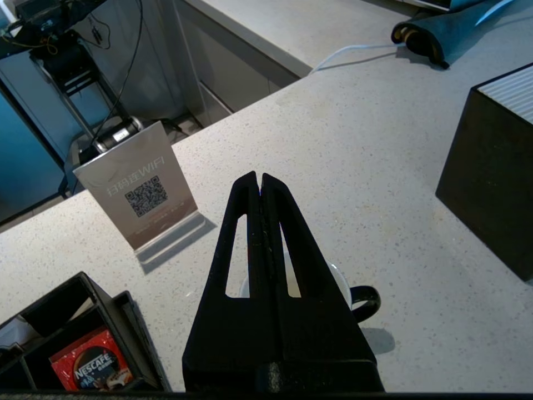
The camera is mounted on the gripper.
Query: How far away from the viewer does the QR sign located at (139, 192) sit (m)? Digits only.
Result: 0.413
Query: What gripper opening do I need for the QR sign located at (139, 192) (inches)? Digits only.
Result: 1.7
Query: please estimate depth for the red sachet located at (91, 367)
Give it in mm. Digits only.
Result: 341
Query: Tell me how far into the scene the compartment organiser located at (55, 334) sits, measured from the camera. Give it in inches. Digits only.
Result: 13.0
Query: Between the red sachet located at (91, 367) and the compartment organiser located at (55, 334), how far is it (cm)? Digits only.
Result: 4.7
